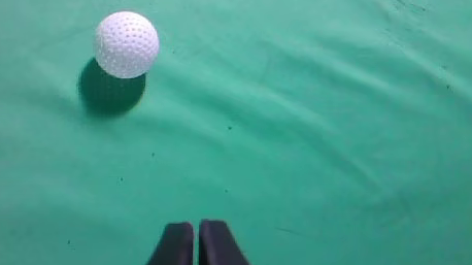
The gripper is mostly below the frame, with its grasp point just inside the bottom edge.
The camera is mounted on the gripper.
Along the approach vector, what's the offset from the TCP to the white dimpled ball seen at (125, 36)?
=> Approximately 18.7 cm
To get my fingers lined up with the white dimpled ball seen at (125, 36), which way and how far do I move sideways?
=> 4.1 cm to the left
